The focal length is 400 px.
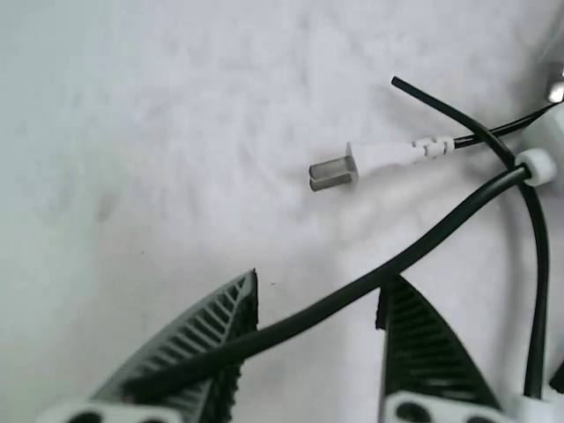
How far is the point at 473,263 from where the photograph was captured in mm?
137

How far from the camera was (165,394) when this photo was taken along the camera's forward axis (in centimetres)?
8.1

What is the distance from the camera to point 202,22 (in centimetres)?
18.5

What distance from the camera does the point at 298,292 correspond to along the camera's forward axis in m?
0.148

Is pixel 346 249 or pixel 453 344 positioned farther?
pixel 346 249

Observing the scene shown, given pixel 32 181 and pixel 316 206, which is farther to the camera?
pixel 32 181

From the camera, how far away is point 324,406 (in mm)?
137

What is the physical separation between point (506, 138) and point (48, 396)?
0.662 feet

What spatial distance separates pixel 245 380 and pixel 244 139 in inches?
3.70

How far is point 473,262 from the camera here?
137 millimetres

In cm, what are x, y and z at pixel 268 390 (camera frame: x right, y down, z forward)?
(-0.5, 6.4, 14.2)

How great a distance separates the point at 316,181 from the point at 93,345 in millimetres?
111

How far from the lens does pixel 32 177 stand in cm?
18.6

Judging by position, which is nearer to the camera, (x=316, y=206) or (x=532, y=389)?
(x=532, y=389)

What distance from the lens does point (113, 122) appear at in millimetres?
183

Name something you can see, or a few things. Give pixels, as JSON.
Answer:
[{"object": "black cable", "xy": [352, 296]}]

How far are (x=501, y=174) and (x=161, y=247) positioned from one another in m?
0.129

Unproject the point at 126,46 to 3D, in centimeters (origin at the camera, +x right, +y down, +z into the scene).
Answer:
(-7.5, -7.9, 19.1)
